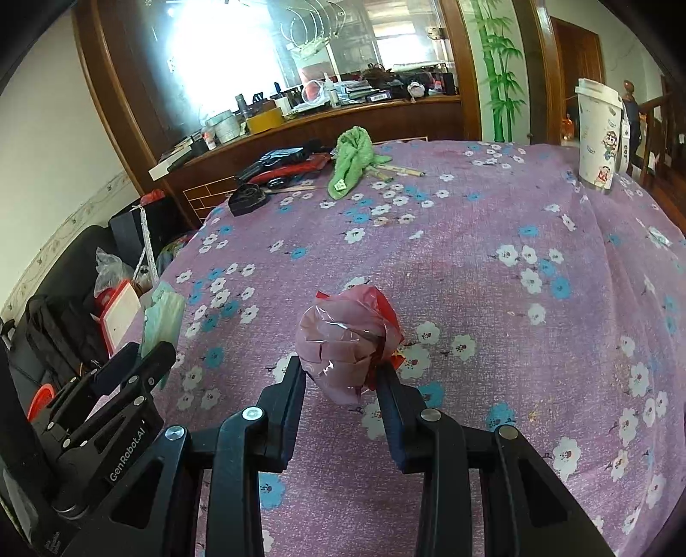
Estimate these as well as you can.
Prompt: Find a pink wrapper and give the pixel.
Response: [347, 343]

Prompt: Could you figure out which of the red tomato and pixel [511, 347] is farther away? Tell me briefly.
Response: I can't spot any red tomato.

Prompt: Depth-wise, pixel [503, 420] or pixel [197, 151]: which comes first? Tell me briefly.
Response: Pixel [503, 420] is closer to the camera.

